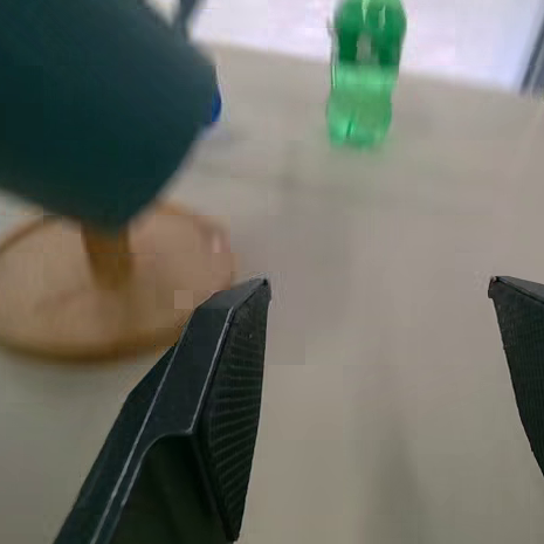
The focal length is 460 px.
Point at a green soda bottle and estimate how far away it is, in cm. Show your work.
Position in the image: (370, 25)
Edges: (331, 65), (398, 69)
Span in pixels = sqrt((398 - 331)^2 + (69 - 65)^2) = 67 px
True span: about 5.9 cm
Distance from the camera = focal length * true span / span in pixels = 460 * 5.9 / 67 = 40.5 cm
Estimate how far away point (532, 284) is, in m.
0.09
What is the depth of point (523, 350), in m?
0.09
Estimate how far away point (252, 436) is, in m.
0.08
